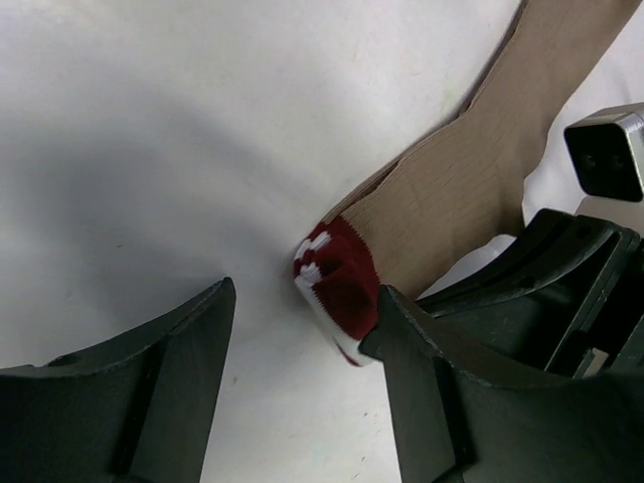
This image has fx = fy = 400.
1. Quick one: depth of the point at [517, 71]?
0.203 m
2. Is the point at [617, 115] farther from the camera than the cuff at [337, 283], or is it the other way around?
the point at [617, 115]
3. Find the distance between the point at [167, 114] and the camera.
0.118 m
